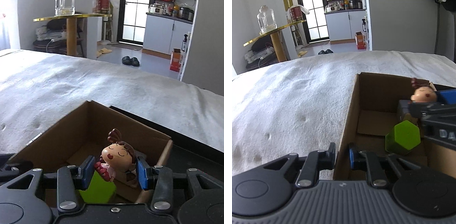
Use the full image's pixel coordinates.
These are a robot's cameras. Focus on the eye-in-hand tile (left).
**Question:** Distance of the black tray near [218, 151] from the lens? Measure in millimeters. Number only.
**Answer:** 250

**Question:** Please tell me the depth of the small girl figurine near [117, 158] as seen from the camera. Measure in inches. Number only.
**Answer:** 4.7

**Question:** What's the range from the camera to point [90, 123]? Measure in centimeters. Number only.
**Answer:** 26.4

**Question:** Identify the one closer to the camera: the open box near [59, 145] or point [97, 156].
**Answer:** open box near [59, 145]

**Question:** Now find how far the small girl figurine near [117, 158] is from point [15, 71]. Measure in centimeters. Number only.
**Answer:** 70.2

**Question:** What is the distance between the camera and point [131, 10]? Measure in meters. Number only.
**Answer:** 2.571

